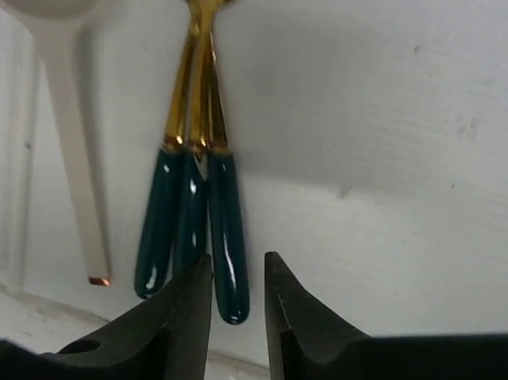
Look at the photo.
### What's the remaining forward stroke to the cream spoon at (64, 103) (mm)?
60 millimeters

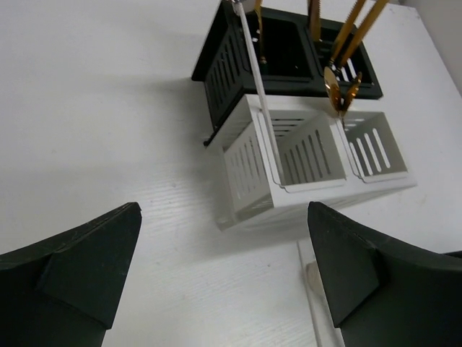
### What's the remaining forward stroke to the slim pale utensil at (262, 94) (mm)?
124 millimeters

